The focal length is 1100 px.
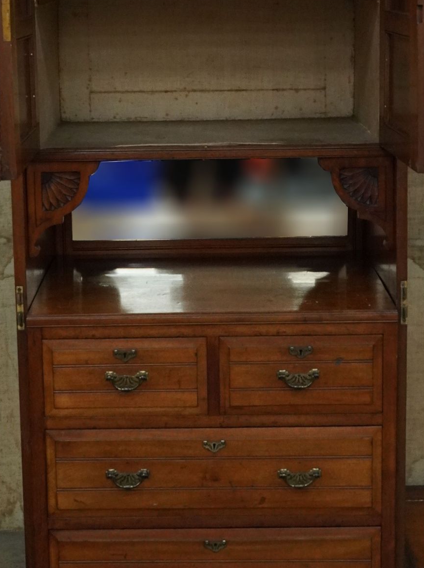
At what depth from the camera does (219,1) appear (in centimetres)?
315

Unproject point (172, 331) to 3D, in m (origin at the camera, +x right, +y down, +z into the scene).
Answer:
(-0.10, 0.12, 2.73)

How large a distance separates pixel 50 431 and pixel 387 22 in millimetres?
1319

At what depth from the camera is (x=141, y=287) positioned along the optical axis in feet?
9.77

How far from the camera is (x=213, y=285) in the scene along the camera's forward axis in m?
2.97

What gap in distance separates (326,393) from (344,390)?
46 mm

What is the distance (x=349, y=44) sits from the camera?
317 centimetres

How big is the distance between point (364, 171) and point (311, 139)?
17 centimetres

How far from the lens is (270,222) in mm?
3287

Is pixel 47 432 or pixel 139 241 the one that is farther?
pixel 139 241

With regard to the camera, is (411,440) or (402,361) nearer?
(402,361)

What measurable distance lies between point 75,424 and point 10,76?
911 millimetres

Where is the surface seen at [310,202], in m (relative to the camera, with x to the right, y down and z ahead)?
(0.29, -0.24, 3.27)

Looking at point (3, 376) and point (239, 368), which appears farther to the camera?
point (3, 376)

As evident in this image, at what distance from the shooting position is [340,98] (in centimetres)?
321

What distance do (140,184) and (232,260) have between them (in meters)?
0.36

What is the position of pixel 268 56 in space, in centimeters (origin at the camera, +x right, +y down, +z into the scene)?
(17, -66, 319)

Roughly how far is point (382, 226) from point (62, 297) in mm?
855

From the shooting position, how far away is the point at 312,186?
3259 mm

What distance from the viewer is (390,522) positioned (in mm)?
2825

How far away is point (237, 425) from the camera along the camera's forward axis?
2.78 meters
